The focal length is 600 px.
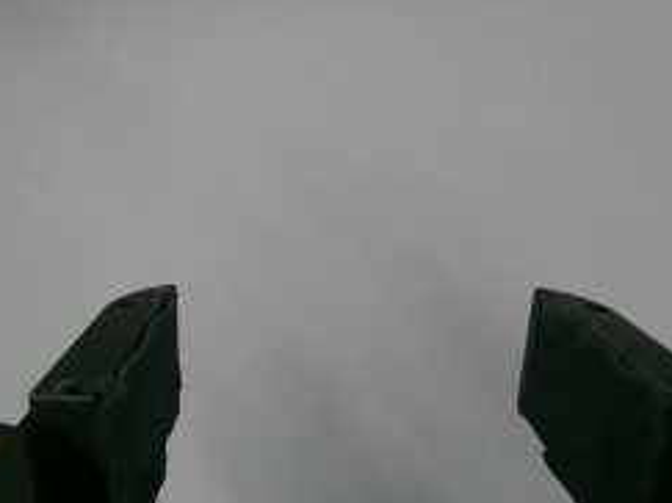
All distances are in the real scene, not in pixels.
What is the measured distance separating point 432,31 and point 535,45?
0.045 metres

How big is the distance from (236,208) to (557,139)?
0.127 meters

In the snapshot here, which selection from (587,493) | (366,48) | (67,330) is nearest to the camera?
(587,493)

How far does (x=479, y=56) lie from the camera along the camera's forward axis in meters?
0.270

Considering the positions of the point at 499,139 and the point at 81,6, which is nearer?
the point at 499,139

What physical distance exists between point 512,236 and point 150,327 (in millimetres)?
159

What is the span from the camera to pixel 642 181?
0.754 feet

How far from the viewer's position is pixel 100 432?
68mm

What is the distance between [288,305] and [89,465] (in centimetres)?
13.6

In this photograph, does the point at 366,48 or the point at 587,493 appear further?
the point at 366,48

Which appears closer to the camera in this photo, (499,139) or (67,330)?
(67,330)

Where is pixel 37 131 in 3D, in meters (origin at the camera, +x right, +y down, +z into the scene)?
(-0.129, -0.052, 0.252)

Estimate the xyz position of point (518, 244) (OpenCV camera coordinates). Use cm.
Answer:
(6.3, -0.2, 21.5)

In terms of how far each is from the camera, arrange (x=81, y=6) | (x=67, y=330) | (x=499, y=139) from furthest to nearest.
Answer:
1. (x=81, y=6)
2. (x=499, y=139)
3. (x=67, y=330)

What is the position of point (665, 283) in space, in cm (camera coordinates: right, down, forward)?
(10.8, 1.1, 20.5)

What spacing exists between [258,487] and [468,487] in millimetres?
60

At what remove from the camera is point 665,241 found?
21.4cm

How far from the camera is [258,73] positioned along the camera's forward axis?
26.9cm

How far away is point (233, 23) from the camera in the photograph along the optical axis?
28.9 cm

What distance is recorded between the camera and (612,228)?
8.59 inches

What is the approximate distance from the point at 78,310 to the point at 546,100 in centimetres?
19.9

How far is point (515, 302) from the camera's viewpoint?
0.202 m

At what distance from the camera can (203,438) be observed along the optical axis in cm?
17.8
